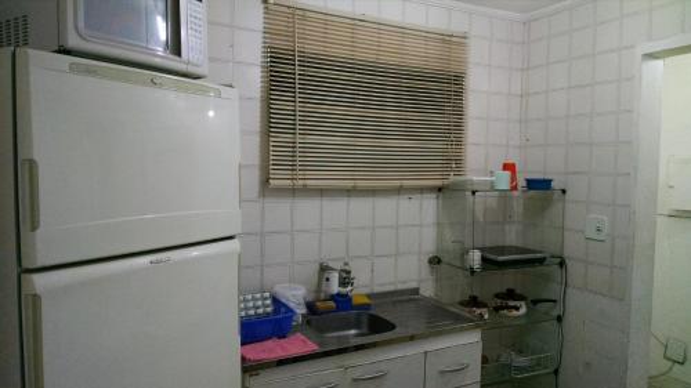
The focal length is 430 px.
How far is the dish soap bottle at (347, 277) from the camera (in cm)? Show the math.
Edges: (346, 261), (346, 293)
Actual size ≈ 15.5 cm
Apparent size = 293 - 261 = 32 px
Depth = focal length · actual size / apparent size = 430 · 15.5 / 32 = 208.3 cm
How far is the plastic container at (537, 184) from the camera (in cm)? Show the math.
Edges: (525, 184), (552, 184)
Actual size ≈ 14.3 cm
Apparent size = 552 - 525 = 27 px
Depth = focal length · actual size / apparent size = 430 · 14.3 / 27 = 227.7 cm
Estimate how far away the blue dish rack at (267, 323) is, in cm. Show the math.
Edges: (240, 321), (294, 320)
Actual size ≈ 21.2 cm
Apparent size = √((294 - 240)² + (321 - 320)²) = 54 px
Depth = focal length · actual size / apparent size = 430 · 21.2 / 54 = 168.8 cm
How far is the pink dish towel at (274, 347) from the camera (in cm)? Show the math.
Edges: (241, 356), (313, 342)
Actual size ≈ 27.2 cm
Apparent size = √((313 - 241)² + (356 - 342)²) = 73 px
Depth = focal length · actual size / apparent size = 430 · 27.2 / 73 = 160.2 cm
